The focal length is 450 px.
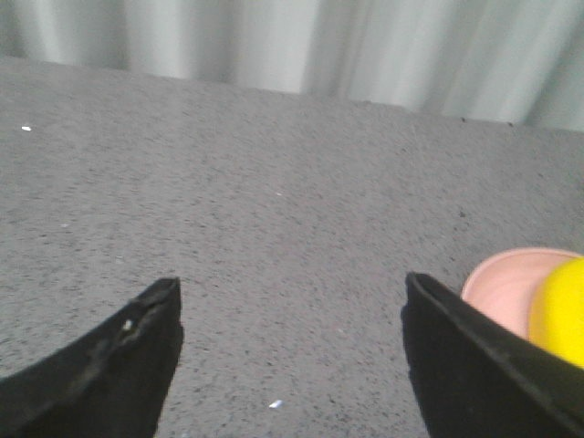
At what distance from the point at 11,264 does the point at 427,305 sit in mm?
325

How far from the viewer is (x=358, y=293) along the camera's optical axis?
0.347m

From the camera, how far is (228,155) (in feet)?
1.505

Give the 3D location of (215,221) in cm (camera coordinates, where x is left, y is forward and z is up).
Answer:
(6.6, 38.5, -1.8)

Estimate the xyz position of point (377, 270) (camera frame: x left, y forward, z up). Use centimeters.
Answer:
(-6.9, 36.7, -5.7)

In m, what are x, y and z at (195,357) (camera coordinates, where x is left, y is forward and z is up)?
(0.062, 0.290, -0.100)

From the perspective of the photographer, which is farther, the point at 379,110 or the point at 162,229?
the point at 379,110

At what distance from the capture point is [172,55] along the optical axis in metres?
0.540

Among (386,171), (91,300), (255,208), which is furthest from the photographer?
(386,171)

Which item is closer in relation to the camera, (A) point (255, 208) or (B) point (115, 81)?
(A) point (255, 208)

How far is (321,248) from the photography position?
14.88 inches

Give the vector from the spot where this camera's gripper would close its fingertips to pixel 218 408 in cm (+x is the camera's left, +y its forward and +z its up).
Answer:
(4.3, 15.1, -9.0)

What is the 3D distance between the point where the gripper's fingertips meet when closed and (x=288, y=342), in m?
0.200

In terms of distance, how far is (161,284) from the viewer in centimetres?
10.6

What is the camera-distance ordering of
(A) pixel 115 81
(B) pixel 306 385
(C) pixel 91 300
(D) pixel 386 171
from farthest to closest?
(A) pixel 115 81, (D) pixel 386 171, (C) pixel 91 300, (B) pixel 306 385

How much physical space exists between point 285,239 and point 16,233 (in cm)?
20.7

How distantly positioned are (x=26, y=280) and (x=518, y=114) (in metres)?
0.569

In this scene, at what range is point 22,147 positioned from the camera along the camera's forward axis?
1.394 feet

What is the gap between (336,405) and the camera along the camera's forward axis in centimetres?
27.8

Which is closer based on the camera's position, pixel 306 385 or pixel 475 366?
pixel 475 366

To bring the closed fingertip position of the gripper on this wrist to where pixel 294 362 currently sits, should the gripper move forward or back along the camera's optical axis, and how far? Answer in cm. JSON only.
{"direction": "forward", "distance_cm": 18.0}

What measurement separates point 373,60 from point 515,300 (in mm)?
325

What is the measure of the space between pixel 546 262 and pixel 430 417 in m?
0.322

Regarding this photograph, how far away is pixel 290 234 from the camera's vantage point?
385 millimetres

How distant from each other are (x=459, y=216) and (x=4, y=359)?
378mm

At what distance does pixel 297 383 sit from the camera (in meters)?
0.285

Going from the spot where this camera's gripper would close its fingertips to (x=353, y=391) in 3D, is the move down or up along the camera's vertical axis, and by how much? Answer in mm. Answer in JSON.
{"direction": "down", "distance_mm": 88}
